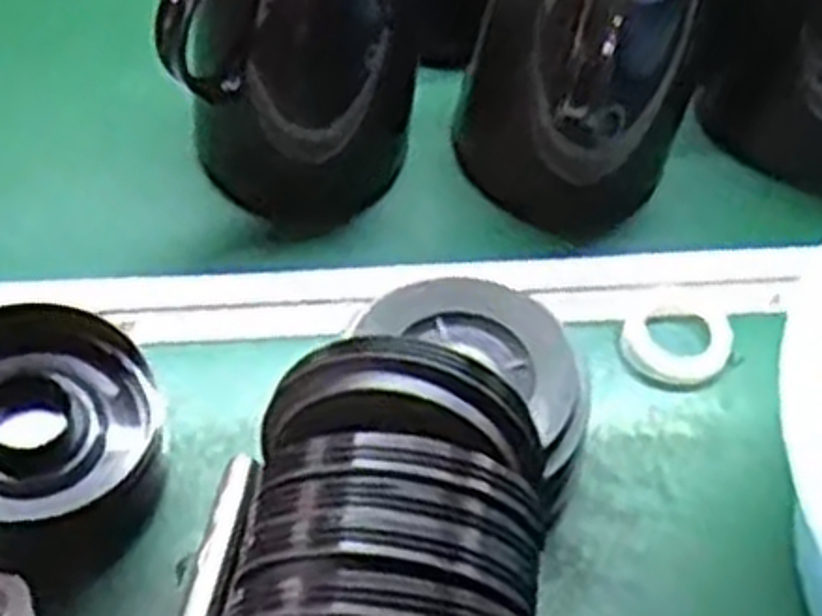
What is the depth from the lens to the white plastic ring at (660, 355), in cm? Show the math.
Edges: (618, 340), (733, 340)
True span parallel to the image plane ≈ 6.3 cm
Apparent span = 733 - 618 = 115 px
Focal length ≈ 1280 px
Distance = focal length · true span / apparent span = 1280 · 6.3 / 115 = 70.1 cm
